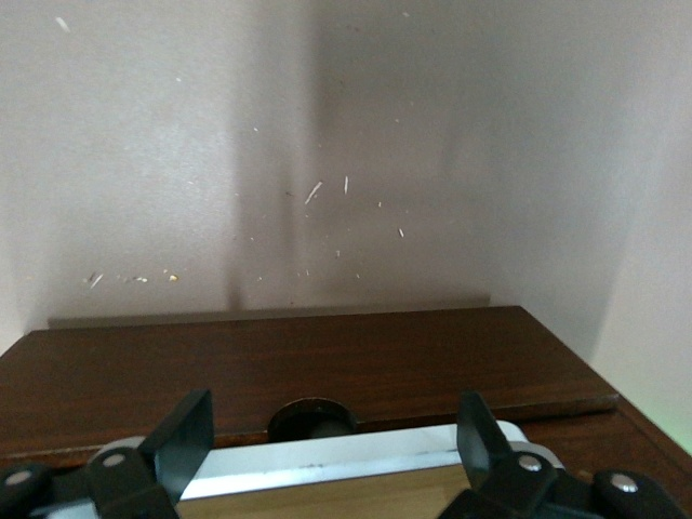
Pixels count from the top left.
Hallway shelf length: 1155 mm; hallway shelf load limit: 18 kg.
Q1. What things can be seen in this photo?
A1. A dark brown wooden surface with a round black hole, a white bar, a light wood strip, black gripper fingers and a pale scuffed wall.

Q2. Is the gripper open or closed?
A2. Open

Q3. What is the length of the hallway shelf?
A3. 1155 mm

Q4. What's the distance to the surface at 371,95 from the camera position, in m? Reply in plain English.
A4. Relative to the camera, the surface at 371,95 sits at a depth of 0.241 m.

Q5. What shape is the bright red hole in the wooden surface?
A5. The hole is round, but it is black rather than bright red.

